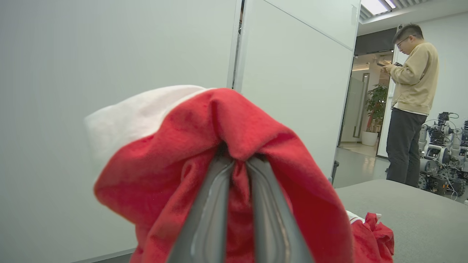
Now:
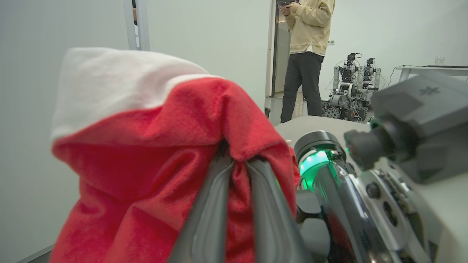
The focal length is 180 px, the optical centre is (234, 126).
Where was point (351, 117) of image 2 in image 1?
[442, 190]
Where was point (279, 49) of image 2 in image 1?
[350, 97]
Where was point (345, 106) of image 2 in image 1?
[434, 174]
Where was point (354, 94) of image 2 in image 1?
[447, 161]
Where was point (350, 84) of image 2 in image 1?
[442, 148]
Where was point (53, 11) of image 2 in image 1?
[178, 63]
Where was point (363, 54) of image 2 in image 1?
[460, 115]
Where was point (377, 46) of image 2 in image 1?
out of view
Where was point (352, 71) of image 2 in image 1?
[445, 132]
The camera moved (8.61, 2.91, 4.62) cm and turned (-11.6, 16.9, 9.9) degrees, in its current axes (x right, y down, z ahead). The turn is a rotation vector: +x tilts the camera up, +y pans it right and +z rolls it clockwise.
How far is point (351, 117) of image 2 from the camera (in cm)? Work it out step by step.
Match in image 1: (442, 190)
Lens distortion: too large to triangulate
Depth by eye ≈ 246.6 cm
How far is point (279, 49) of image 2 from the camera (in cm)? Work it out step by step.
Match in image 1: (350, 97)
Lens distortion: small
With the camera's turn undone = (350, 97) rotated by (11.6, -16.9, -9.9) degrees = (281, 50)
Disparity in x = 281 − 279 = 2 px, too small to triangulate
Depth by eye ≈ 421.1 cm
